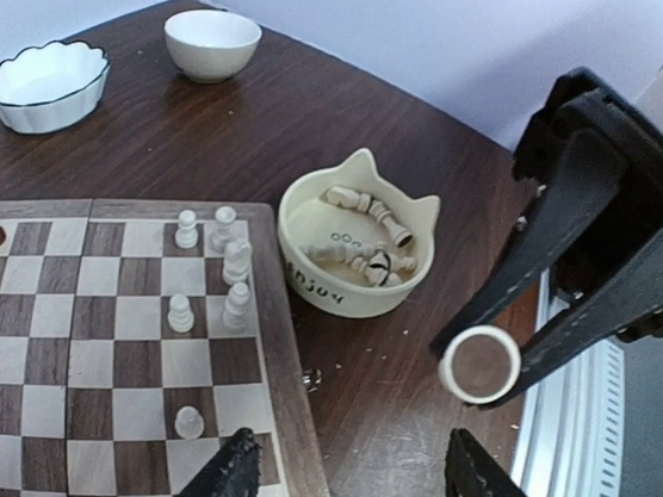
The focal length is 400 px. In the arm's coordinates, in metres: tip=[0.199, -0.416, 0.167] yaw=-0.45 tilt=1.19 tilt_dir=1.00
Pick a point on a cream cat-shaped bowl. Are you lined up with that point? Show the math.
Cream cat-shaped bowl: at (332, 286)
Going straight down, the gripper lands at: (281, 496)
Error right in the picture ≈ 0.021 m
Error up in the picture ≈ 0.139 m
Picture right, in the arm's axes = (cos(yaw), sin(yaw)) = (cos(-0.45), sin(-0.45)) = (0.900, -0.435)
Picture up, in the arm's axes = (-sin(yaw), cos(yaw)) = (0.435, 0.900)
Move = error right × picture right + error up × picture up = 0.021 × (0.900, -0.435) + 0.139 × (0.435, 0.900) = (0.079, 0.116) m
New position = tip + move = (0.199, -0.416) + (0.079, 0.116) = (0.278, -0.300) m
Length of the move = √(0.079² + 0.116²) = 0.140 m
Lined up (within 0.02 m)? 0.140 ≥ 0.02, so no
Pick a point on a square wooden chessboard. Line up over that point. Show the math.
Square wooden chessboard: at (80, 378)
Going straight down, the gripper lands at: (281, 496)
Error right in the picture ≈ -0.123 m
Error up in the picture ≈ 0.041 m
Picture right, in the arm's axes = (cos(yaw), sin(yaw)) = (cos(-0.45), sin(-0.45)) = (0.900, -0.435)
Picture up, in the arm's axes = (-sin(yaw), cos(yaw)) = (0.435, 0.900)
Move = error right × picture right + error up × picture up = -0.123 × (0.900, -0.435) + 0.041 × (0.435, 0.900) = (-0.093, 0.090) m
New position = tip + move = (0.199, -0.416) + (-0.093, 0.090) = (0.106, -0.326) m
Length of the move = √((-0.093)² + 0.090²) = 0.129 m
Lined up before the move (within 0.02 m)? 0.129 ≥ 0.02, so no
